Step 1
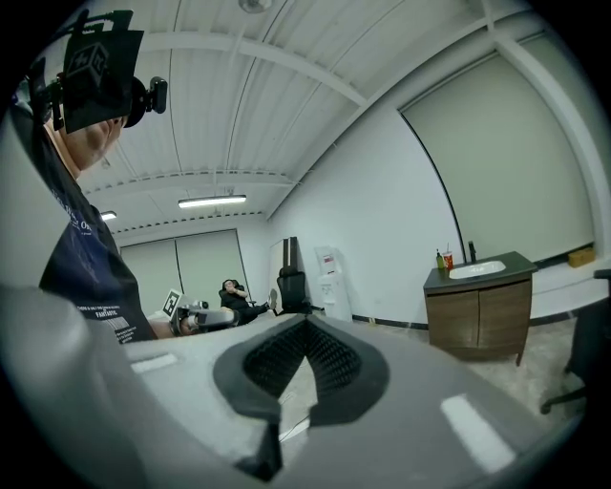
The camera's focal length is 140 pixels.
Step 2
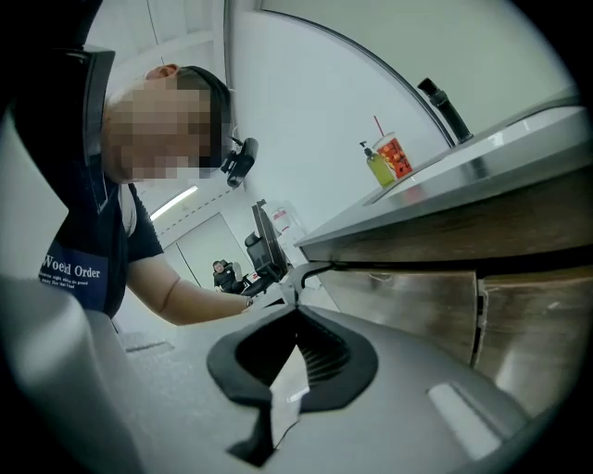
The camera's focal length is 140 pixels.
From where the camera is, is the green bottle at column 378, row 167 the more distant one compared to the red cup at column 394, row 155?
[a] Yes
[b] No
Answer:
a
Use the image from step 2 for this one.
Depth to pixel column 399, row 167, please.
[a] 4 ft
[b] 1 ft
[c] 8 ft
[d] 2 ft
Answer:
b
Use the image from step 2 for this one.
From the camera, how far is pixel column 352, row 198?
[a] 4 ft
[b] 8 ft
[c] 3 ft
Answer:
c
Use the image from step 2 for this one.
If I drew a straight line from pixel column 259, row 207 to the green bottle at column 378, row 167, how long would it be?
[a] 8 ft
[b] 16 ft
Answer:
a
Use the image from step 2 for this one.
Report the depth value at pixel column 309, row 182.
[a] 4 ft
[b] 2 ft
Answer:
a
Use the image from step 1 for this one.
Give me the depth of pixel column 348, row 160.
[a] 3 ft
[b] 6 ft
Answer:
b
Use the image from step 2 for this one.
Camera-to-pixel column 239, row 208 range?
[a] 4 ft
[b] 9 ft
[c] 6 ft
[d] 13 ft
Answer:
d
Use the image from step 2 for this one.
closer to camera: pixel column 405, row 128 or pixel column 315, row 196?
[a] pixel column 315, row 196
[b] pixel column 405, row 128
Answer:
b
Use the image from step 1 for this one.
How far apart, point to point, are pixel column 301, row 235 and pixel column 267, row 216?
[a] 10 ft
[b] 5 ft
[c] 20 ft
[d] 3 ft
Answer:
b
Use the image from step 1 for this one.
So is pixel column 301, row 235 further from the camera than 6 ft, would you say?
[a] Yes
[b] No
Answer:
a
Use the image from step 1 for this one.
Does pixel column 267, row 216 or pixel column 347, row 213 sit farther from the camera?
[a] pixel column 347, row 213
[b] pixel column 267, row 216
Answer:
b
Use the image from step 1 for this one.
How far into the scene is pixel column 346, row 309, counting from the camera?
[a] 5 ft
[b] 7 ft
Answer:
b
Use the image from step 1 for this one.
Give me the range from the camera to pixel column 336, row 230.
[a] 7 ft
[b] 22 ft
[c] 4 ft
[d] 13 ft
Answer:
a
